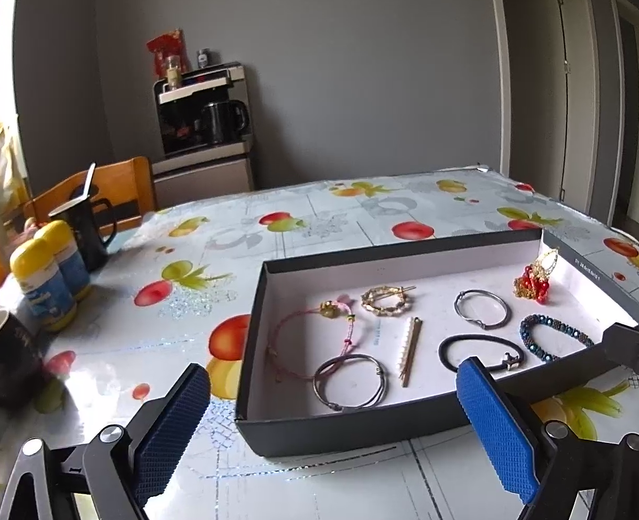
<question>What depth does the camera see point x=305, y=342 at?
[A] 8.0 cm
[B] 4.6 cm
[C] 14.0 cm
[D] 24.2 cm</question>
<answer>D</answer>
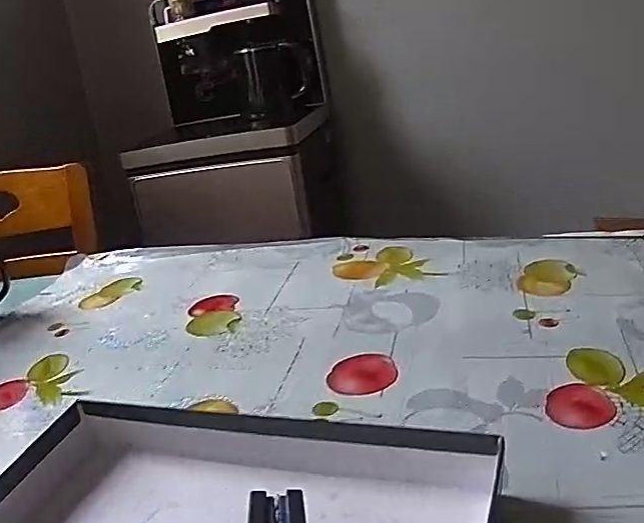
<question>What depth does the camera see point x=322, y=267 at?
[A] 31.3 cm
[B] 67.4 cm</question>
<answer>B</answer>
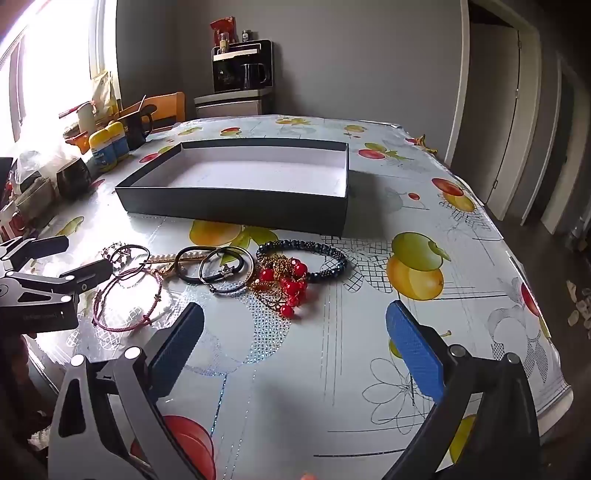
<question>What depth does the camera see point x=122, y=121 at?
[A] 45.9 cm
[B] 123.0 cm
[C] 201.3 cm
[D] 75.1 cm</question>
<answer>A</answer>
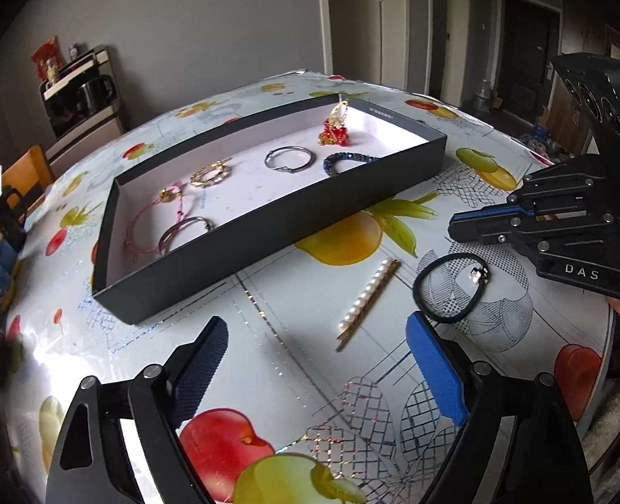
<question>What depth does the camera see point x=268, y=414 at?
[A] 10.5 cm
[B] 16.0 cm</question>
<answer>A</answer>
